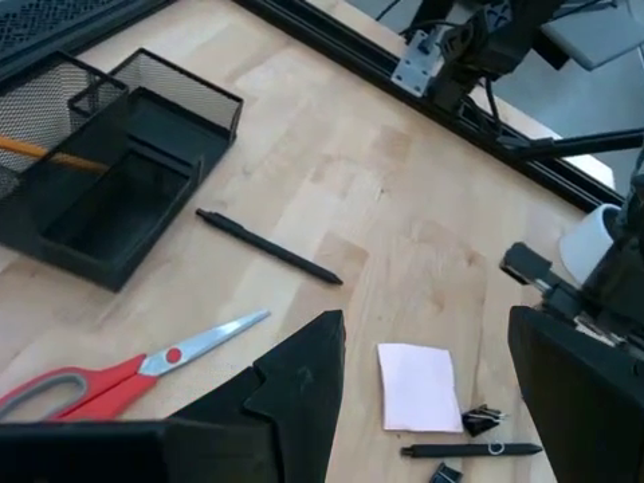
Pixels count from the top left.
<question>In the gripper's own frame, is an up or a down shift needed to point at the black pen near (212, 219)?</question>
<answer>Move down.</answer>
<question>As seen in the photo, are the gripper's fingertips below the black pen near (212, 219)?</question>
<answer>Yes.</answer>
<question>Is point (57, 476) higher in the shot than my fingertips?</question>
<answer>No.</answer>
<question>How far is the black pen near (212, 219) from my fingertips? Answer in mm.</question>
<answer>That's about 319 millimetres.</answer>
